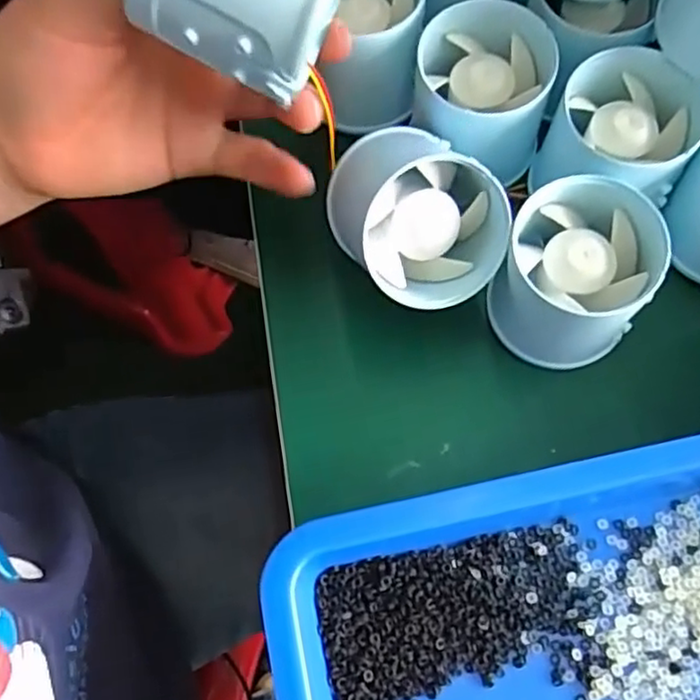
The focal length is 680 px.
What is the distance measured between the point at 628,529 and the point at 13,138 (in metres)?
0.255

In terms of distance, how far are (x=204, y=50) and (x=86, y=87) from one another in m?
0.049

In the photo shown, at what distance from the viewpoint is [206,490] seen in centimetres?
41.4

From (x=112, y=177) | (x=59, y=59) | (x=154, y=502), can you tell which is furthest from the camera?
(x=154, y=502)

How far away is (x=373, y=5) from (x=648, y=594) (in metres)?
0.244

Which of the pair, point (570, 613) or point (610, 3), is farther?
point (610, 3)

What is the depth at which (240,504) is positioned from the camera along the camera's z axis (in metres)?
0.408

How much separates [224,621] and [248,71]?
341 mm

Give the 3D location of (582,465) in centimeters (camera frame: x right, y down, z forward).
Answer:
(7.8, 3.9, 22.3)

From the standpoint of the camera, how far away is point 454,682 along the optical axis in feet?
0.732

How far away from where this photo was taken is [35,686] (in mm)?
200

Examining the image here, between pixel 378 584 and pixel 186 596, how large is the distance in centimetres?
21.6

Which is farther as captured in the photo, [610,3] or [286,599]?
[610,3]

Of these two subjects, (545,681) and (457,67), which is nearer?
(545,681)

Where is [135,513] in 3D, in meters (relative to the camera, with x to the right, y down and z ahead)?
(-0.130, 0.099, 0.410)

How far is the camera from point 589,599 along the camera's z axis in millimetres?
229

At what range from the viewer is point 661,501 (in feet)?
0.784

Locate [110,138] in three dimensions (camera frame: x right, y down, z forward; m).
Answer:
(-0.083, -0.073, 0.240)

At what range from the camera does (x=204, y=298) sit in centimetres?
101.8

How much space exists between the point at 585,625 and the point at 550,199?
147 millimetres

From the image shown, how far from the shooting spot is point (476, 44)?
0.264 m

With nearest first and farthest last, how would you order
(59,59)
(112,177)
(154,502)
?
1. (59,59)
2. (112,177)
3. (154,502)

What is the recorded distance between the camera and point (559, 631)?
226mm
